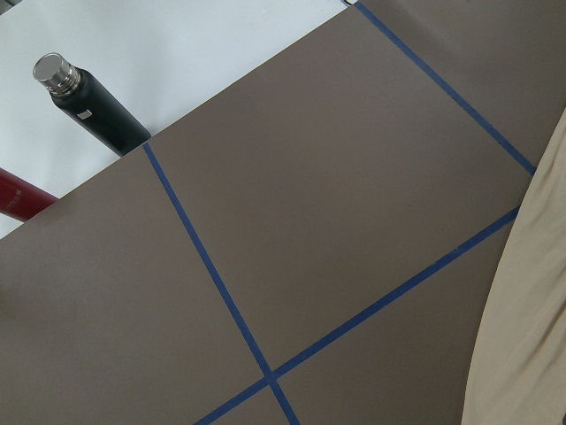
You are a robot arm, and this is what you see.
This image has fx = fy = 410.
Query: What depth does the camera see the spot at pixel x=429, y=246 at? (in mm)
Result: Approximately 497 millimetres.
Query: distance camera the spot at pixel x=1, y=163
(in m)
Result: Approximately 0.779 metres.
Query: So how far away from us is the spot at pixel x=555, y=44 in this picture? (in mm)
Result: Approximately 549 millimetres.
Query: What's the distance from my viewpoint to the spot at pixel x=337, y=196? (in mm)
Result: Approximately 546 millimetres.
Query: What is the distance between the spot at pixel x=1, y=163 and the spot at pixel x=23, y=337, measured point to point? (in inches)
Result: Approximately 14.9 inches.
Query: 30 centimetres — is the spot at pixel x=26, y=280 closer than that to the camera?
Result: No.
